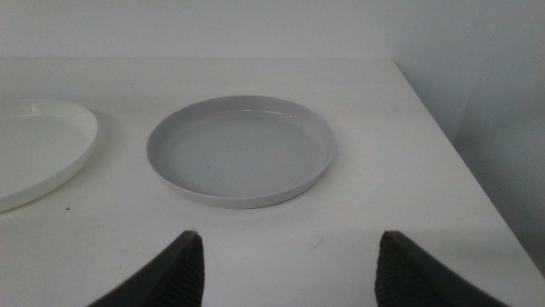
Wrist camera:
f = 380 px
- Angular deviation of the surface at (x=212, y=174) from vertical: 89°
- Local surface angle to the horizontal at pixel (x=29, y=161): 1°
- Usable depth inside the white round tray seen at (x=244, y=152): 17 millimetres
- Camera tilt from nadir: 54°
